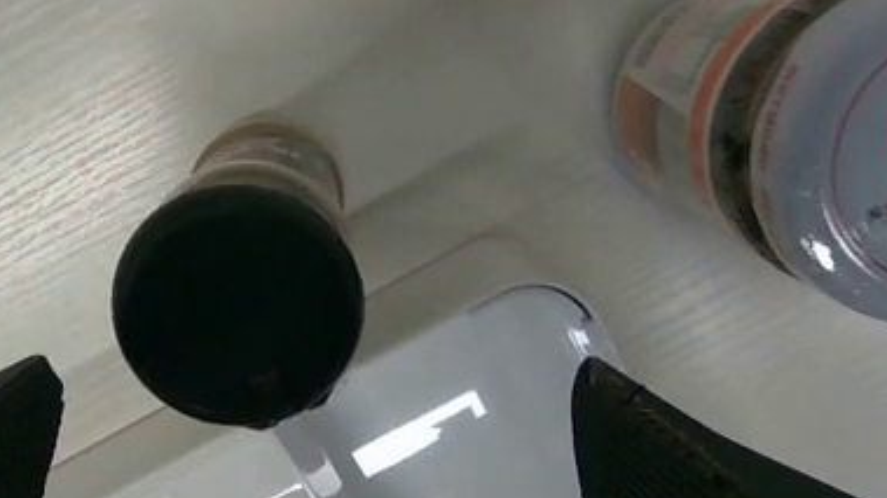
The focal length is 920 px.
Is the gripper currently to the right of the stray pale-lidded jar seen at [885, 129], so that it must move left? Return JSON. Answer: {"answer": false}
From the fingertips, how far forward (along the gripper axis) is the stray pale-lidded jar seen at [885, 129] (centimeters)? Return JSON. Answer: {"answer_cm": 3.3}
